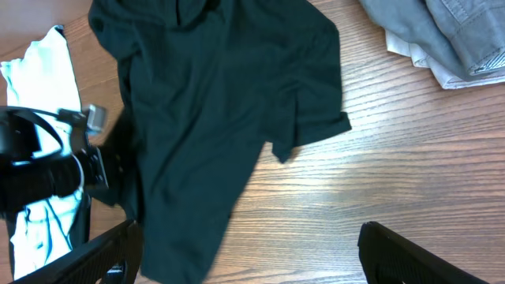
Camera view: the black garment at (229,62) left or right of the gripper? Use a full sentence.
The black garment at (229,62) lies to the gripper's left.
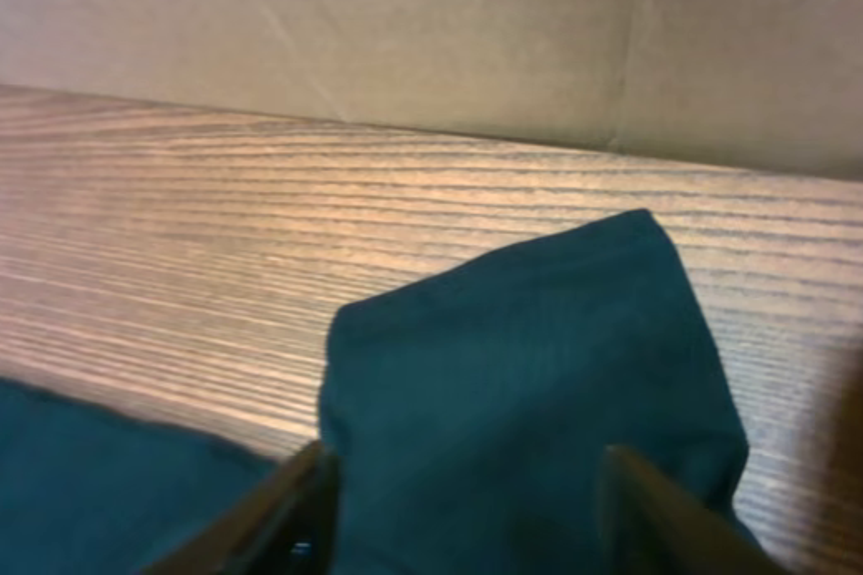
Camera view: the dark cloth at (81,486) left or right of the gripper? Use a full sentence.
The dark cloth at (81,486) lies to the gripper's left.
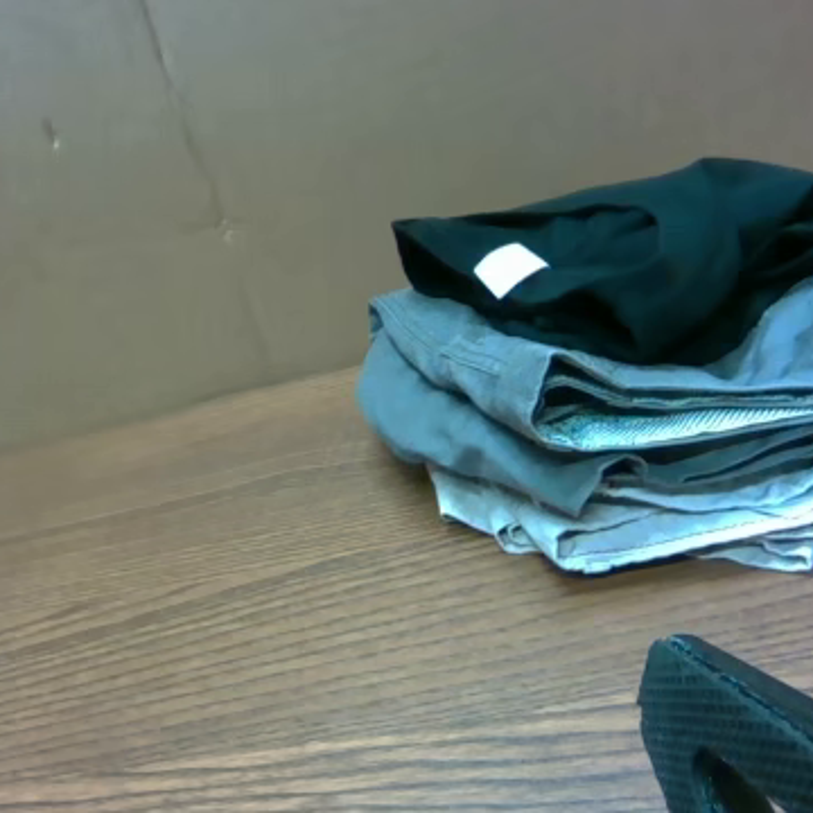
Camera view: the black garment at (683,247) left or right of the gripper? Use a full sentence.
The black garment at (683,247) lies to the gripper's right.
